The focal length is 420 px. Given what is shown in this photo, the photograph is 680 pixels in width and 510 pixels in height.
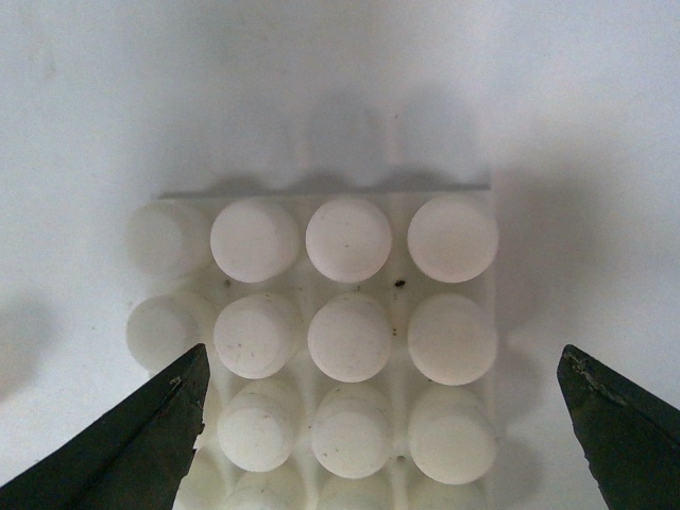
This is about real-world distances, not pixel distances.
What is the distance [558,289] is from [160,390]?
0.13 metres

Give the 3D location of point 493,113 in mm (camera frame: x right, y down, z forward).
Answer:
(51, -49, 141)

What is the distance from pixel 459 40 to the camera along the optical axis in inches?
5.53

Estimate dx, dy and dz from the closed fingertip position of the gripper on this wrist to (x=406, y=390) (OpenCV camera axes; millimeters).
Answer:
(14, 21, 42)

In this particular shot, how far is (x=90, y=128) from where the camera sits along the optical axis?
0.523ft

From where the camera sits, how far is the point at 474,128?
0.466 feet

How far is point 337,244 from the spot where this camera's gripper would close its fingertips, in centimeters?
3.9

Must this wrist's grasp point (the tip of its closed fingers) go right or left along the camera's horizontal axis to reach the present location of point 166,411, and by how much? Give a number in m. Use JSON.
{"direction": "left", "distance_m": 0.041}

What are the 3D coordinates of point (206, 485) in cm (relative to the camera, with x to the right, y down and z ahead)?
(-4.6, 7.8, 14.6)

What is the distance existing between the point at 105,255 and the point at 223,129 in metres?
0.07

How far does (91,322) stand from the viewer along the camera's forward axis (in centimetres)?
16.6

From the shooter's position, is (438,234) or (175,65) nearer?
(438,234)

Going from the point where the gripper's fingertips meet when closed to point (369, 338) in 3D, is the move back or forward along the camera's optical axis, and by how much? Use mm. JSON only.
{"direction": "forward", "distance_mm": 27}

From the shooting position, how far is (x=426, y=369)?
127 mm

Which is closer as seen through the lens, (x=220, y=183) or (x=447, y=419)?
(x=447, y=419)

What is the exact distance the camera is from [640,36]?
134 mm

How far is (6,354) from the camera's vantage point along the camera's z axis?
0.17 metres

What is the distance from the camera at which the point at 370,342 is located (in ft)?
0.42

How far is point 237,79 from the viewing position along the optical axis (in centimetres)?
15.1

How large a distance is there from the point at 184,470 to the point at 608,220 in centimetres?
14.4

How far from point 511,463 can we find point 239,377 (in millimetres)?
100

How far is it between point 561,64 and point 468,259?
2.91 inches

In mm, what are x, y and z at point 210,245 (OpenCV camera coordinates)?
(-41, -4, 135)

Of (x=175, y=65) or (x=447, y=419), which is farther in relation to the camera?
(x=175, y=65)

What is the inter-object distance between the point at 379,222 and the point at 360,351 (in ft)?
0.13
